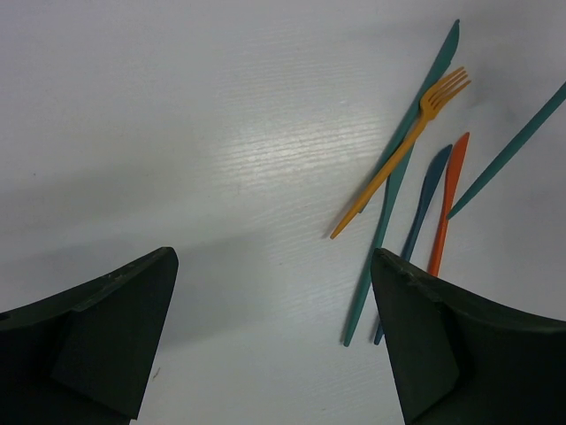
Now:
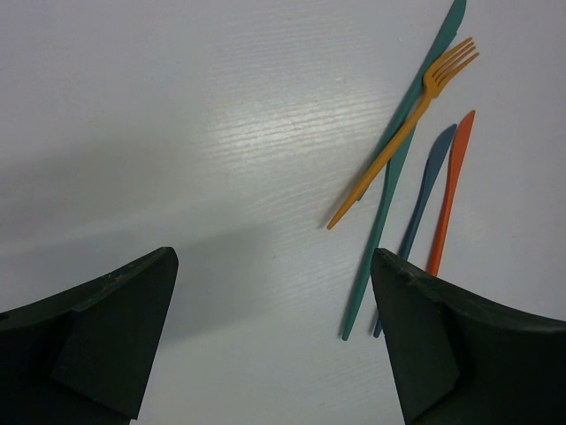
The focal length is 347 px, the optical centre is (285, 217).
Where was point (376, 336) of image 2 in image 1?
[376, 343]
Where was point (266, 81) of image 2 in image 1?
[277, 102]
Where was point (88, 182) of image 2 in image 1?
[115, 190]
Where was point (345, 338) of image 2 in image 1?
[346, 344]
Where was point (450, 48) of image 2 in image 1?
[445, 75]
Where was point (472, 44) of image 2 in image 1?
[464, 73]
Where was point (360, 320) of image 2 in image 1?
[361, 327]
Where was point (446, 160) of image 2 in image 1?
[443, 176]
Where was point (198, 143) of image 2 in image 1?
[214, 157]
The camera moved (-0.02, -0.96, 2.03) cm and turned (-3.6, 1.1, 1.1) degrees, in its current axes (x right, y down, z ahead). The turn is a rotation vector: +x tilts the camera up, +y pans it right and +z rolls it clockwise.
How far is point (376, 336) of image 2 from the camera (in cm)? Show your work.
Match in image 1: (376, 343)
Lens distortion: small
Corrected for the turn = (376, 343) rotated by (3.6, -1.1, -1.1) degrees = (369, 317)
Disparity in y = 317 - 336 = -19 px
Pixels from centre = 317 - 217 = 100 px
Depth = (focal length * move down - pixels from centre * move ahead) / disparity = (347 * (-0.96) - 100 * 2.03) / (-19) = (-333.12 - 203) / (-19) = -536.12 / (-19) = 28.2 cm
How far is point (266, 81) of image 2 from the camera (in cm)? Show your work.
Match in image 1: (277, 102)
Lens distortion: small
Corrected for the turn = (277, 102) rotated by (3.6, -1.1, -1.1) degrees = (268, 77)
Disparity in y = 77 - 81 = -4 px, too small to triangulate
Estimated depth: about 23.3 cm
